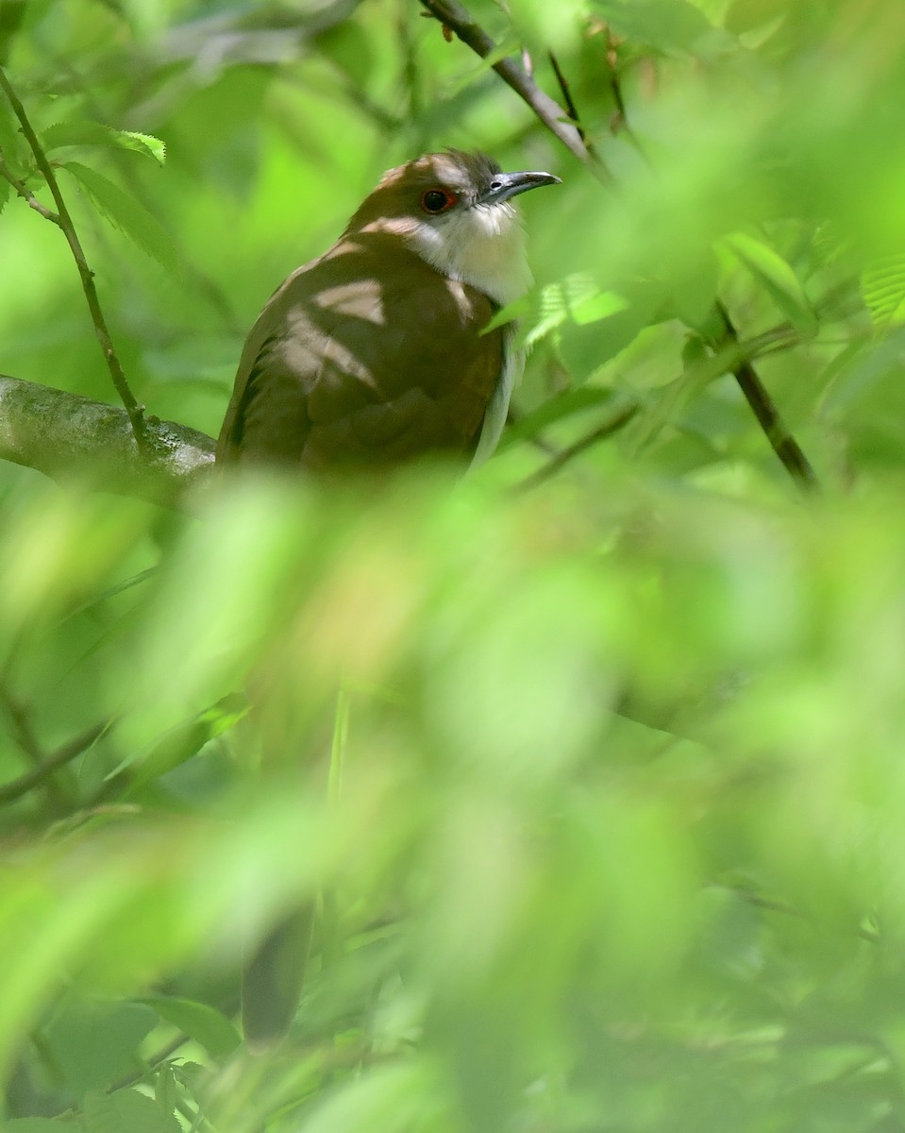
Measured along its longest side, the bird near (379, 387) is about 31.7 cm.
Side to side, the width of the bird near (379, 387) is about 9.2 cm.
